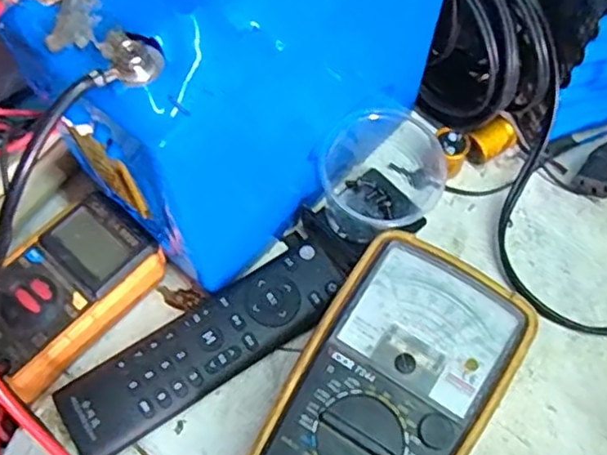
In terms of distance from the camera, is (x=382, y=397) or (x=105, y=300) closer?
(x=382, y=397)

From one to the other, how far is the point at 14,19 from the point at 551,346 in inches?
12.06

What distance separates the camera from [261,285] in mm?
346

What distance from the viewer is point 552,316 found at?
0.358 meters

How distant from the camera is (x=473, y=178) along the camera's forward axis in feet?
1.299

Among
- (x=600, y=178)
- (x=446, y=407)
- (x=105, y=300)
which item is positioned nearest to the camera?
(x=446, y=407)

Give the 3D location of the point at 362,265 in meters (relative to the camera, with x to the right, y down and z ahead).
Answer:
(0.030, 0.020, 0.330)

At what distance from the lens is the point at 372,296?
12.67 inches

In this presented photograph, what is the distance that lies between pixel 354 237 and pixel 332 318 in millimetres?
64

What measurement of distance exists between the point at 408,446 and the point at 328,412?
0.039 meters

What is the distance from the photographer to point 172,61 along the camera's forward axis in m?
0.227

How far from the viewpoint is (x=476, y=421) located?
11.66 inches

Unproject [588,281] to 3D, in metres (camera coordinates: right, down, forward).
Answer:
(0.163, 0.031, 0.369)

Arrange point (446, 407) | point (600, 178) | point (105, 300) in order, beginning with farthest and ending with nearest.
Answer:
point (600, 178)
point (105, 300)
point (446, 407)

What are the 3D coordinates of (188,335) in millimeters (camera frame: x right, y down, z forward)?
(-61, 57, 332)

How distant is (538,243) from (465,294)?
8.5 centimetres

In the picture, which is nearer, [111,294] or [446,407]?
[446,407]

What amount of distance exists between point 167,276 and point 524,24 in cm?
24.0

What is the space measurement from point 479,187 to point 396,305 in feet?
0.379

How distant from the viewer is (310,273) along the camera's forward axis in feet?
1.151

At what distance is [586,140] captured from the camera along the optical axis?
403 millimetres

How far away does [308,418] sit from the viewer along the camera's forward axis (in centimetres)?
29.6
